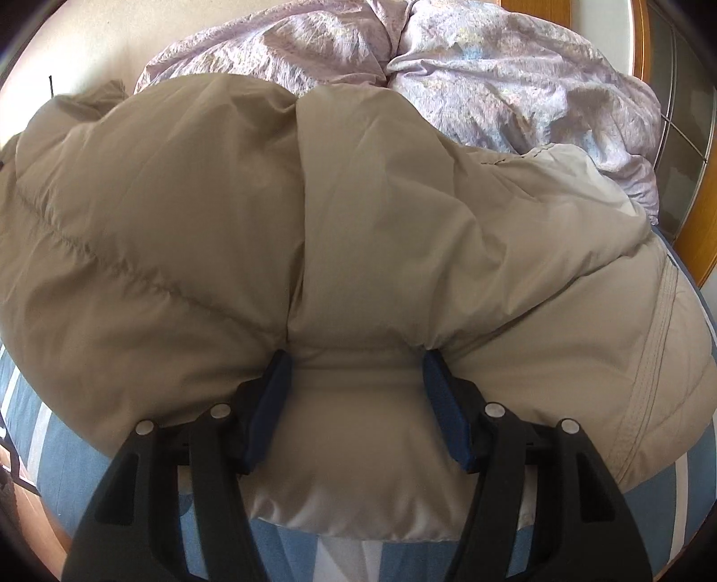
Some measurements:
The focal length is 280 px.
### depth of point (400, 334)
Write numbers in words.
Ten centimetres

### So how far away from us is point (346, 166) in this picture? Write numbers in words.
Nine centimetres

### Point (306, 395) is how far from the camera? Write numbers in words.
Eleven centimetres

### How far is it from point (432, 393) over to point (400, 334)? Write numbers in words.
Three centimetres

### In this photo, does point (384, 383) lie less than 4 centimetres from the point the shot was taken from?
No

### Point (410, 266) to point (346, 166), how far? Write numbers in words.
Four centimetres

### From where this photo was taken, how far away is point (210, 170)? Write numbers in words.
Eight centimetres

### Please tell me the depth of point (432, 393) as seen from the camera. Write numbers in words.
Ten centimetres

